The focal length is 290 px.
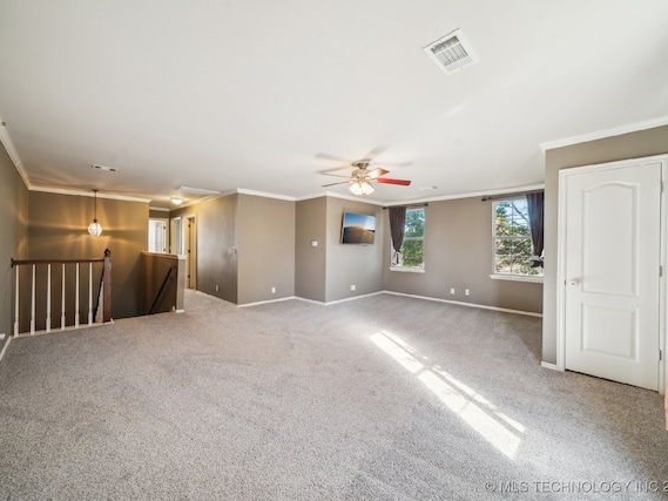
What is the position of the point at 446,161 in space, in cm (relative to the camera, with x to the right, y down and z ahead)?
(148, -119, 391)

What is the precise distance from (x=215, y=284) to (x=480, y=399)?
569 cm

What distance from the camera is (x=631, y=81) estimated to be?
6.82 ft

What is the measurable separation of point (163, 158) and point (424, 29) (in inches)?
137

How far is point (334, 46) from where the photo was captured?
165 cm

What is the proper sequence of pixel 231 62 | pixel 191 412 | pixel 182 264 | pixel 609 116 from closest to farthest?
pixel 231 62 → pixel 191 412 → pixel 609 116 → pixel 182 264

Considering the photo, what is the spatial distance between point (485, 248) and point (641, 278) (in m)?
3.38

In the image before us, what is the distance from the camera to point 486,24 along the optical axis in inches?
58.7

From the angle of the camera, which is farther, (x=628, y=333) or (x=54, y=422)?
(x=628, y=333)

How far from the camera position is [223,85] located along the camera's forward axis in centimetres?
203

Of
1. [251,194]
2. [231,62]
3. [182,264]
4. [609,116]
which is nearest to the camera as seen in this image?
[231,62]

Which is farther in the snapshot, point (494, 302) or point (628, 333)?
point (494, 302)

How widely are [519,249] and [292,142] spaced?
498 cm

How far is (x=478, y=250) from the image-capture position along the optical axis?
20.2ft

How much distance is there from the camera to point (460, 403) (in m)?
2.43

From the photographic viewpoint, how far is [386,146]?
3.29m

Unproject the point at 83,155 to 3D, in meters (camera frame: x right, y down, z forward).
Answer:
(-3.19, -1.21, 3.54)

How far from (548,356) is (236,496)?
10.8 ft

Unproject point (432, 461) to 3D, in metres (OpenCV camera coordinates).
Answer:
(0.58, 1.26, 1.76)

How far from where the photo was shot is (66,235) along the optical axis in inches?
231

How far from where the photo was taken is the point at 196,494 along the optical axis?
144cm

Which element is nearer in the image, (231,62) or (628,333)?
(231,62)

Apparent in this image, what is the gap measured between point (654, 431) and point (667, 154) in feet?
7.40
